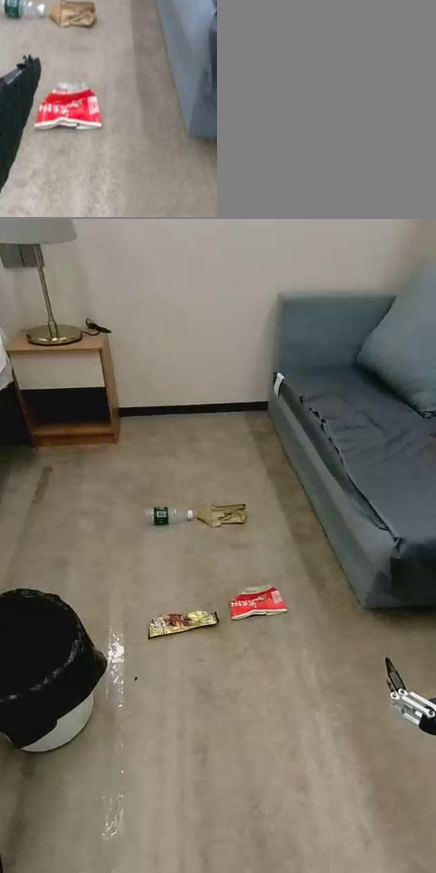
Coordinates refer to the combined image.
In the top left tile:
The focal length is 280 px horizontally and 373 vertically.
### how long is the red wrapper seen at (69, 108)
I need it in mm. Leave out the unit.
156

